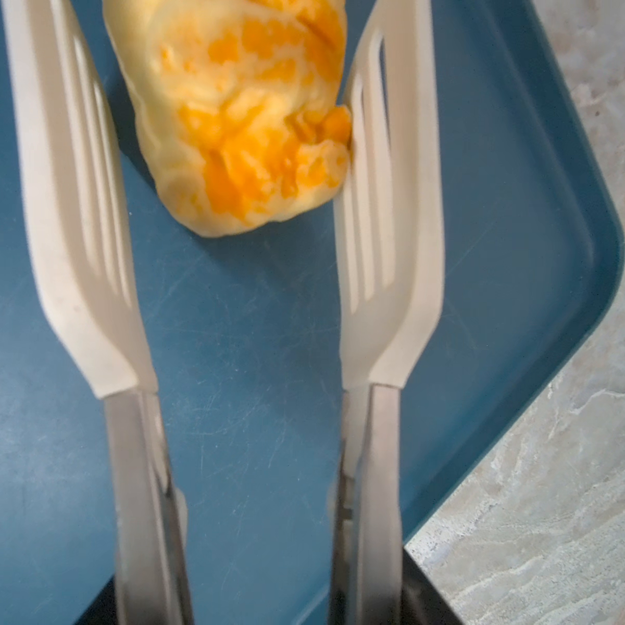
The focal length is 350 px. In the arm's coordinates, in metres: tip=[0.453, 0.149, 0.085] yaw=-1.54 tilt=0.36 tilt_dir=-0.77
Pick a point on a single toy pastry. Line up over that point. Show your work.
Single toy pastry: pixel (244, 119)
Going straight down, the gripper lands at: (220, 432)
Error right in the picture ≈ 0.000 m
Error up in the picture ≈ 0.099 m
Picture right, in the arm's axes = (cos(yaw), sin(yaw)) = (cos(-1.54), sin(-1.54)) = (0.031, -1.000)
Picture up, in the arm's axes = (-sin(yaw), cos(yaw)) = (1.000, 0.031)
Move = error right × picture right + error up × picture up = 0.000 × (0.031, -1.000) + 0.099 × (1.000, 0.031) = (0.099, 0.003) m
Target = tip + move = (0.453, 0.149) + (0.099, 0.003) = (0.552, 0.152) m
Length of the move = √(0.099² + 0.003²) = 0.099 m
Already lined up (within 0.02 m)? 0.099 ≥ 0.02, so no
